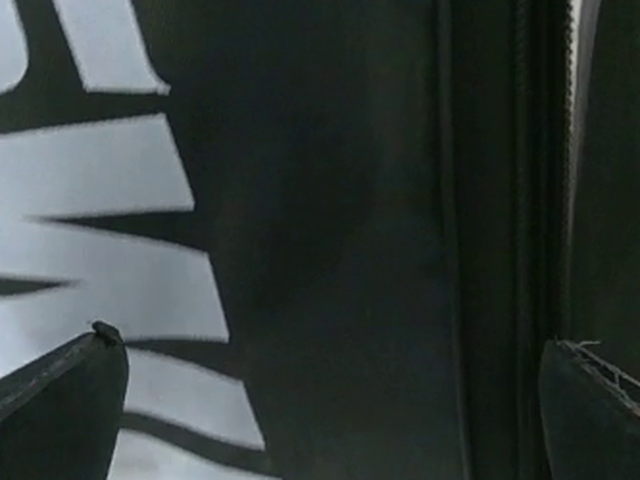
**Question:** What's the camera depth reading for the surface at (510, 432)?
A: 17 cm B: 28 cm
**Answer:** A

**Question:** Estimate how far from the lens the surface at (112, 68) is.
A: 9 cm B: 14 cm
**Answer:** B

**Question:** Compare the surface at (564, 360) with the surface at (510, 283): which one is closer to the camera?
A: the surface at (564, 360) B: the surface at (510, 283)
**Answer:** A

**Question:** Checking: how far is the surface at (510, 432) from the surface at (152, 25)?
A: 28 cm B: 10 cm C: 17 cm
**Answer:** B

